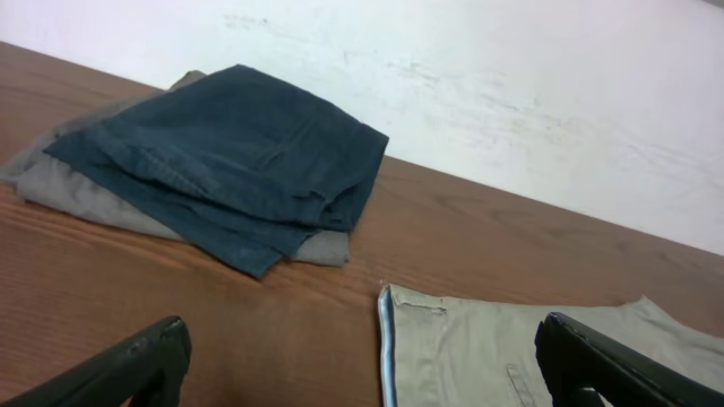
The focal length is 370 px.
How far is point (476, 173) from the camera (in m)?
0.634
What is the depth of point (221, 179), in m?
0.351
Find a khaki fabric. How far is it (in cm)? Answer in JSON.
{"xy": [464, 338], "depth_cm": 32.6}
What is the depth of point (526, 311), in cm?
38.4
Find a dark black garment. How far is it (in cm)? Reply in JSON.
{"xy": [238, 157], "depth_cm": 39.5}
